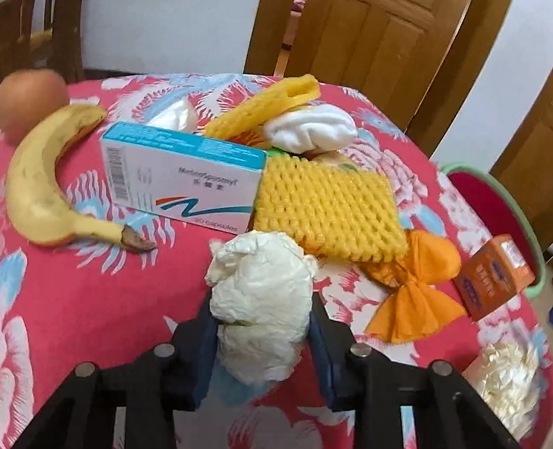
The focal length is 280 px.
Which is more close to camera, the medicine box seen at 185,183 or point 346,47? The medicine box seen at 185,183.
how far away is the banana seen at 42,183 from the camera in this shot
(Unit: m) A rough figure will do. 0.11 meters.
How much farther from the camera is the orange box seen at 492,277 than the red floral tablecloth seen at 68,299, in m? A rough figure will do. 0.04 meters.
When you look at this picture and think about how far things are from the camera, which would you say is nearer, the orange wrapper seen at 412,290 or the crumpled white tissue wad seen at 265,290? The crumpled white tissue wad.
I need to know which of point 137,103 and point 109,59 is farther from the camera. Point 109,59.
